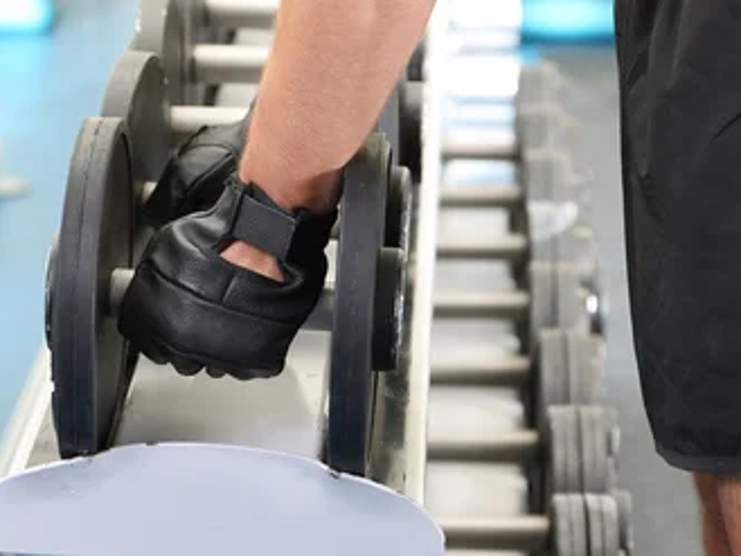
**Question:** How long is the black dumbbell weight plate near (x=359, y=307) from one end to the other? Tell me briefly.
**Answer:** Somewhere around 0.21 metres.

